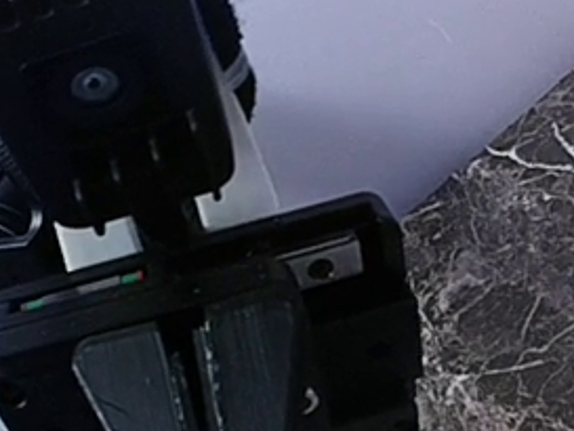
Prompt: Can you tell how far pixel (x=345, y=101) is from the camera? Use inches.
Response: ~26.3 inches

Prompt: Would pixel (x=156, y=331) be more than 2 inches from the camera in this shot? Return a boolean.
Response: true

Prompt: I want to know how far pixel (x=192, y=373) is from the camera. Use inches.
Response: ~5.5 inches

Prompt: For this image, is the camera closer to pixel (x=209, y=293) or not, when compared with pixel (x=30, y=236)? Return a boolean.
Response: true

Prompt: Under 10 inches from the camera, pixel (x=539, y=68)? Return a boolean.
Response: false

